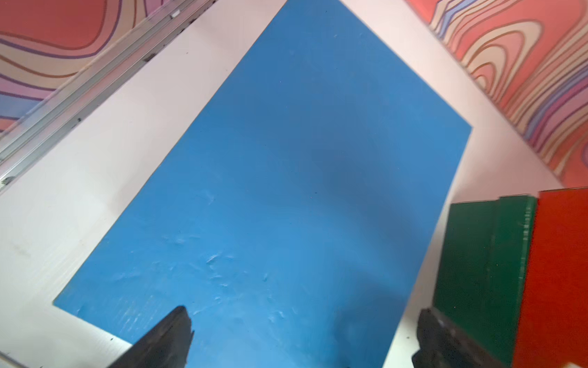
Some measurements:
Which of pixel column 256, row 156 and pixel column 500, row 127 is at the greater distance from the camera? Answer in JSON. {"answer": "pixel column 500, row 127"}
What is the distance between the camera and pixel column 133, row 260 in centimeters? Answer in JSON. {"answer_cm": 16.8}
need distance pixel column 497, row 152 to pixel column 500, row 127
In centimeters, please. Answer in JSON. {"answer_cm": 5.2}
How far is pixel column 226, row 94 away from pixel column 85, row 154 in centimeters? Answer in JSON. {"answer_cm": 19.3}
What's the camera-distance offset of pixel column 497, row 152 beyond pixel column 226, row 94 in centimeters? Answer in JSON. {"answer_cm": 24.7}
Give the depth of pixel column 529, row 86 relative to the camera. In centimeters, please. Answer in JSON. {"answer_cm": 44.2}
